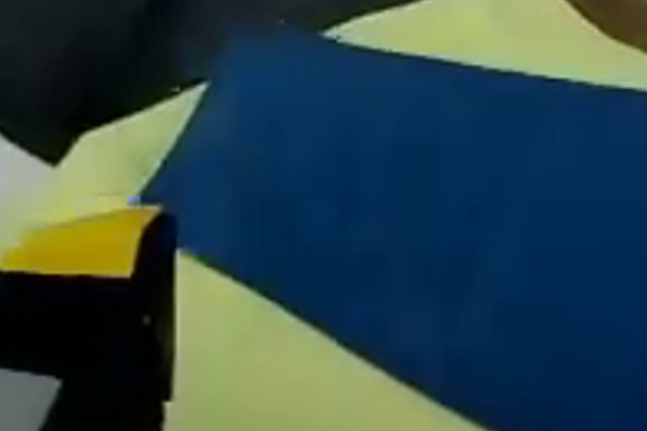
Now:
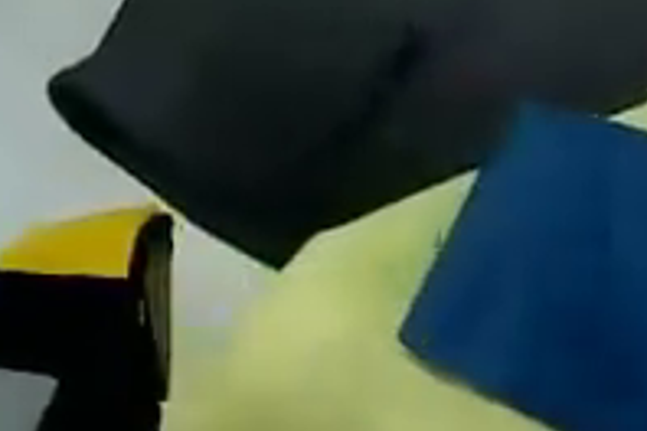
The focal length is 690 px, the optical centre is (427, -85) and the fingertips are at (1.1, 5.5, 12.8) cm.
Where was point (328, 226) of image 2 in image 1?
[88, 130]
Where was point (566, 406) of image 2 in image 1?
[284, 286]
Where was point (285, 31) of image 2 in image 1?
out of view
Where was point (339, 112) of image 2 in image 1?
[113, 43]
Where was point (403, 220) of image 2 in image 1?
[147, 123]
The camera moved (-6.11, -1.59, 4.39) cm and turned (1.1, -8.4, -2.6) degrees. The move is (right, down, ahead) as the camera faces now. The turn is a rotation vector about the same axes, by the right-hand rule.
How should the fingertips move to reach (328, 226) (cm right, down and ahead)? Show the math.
In image 1: (88, 130)
Lens distortion: too large to triangulate
Depth by eye ≈ 19.8 cm
Right of the camera ≈ -3.1 cm
Down from the camera ≈ 9.7 cm
Offset = (right, down, depth) − fingertips = (-3.1, 9.7, 19.8) − (1.1, 5.5, 12.8) = (-4.2, 4.2, 7.0) cm
If I closed now, would that point be between the fingertips? no
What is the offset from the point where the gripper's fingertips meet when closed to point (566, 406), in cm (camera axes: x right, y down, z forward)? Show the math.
In image 1: (284, 286)
Lens distortion: too large to triangulate
Depth by eye ≈ 13.8 cm
Right of the camera ≈ 3.5 cm
Down from the camera ≈ 12.3 cm
Offset = (right, down, depth) − fingertips = (3.5, 12.3, 13.8) − (1.1, 5.5, 12.8) = (2.4, 6.8, 1.0) cm
If I closed now, would that point be between the fingertips? no
